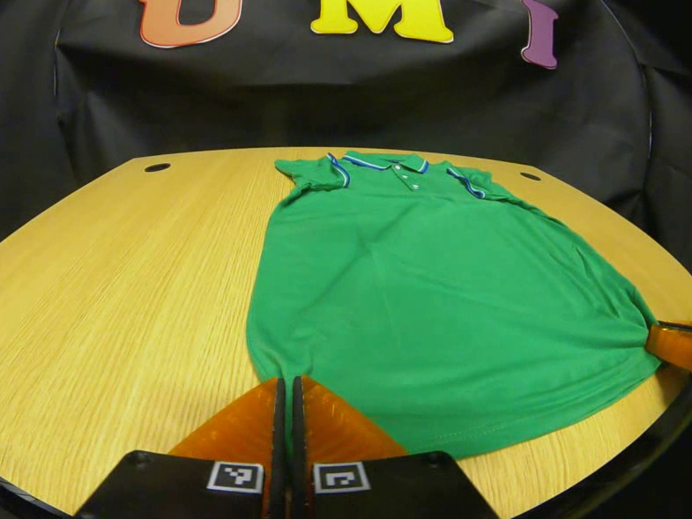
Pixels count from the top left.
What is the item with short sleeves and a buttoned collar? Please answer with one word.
Shirt
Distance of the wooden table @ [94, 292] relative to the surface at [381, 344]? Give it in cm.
23.7 cm
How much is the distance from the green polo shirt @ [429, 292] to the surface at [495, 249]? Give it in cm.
11.7 cm
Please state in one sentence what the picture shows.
The picture shows a green polo shirt spread on a light wooden table, with orange-tipped grippers holding its lower edge.
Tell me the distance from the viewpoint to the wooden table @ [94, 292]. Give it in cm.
16.9 cm
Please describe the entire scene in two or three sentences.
A green polo shirt with blue and white trim lies on a light wooden table, its collar pointing away from the camera. A gripper with orange fingers and black-and-white markers pinches the hem in the foreground, while another orange fingertip holds the fabric at the right edge. Behind the table hangs a black covering with colourful letters, partly cut off at the top of the view.
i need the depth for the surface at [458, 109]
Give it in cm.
59.4 cm
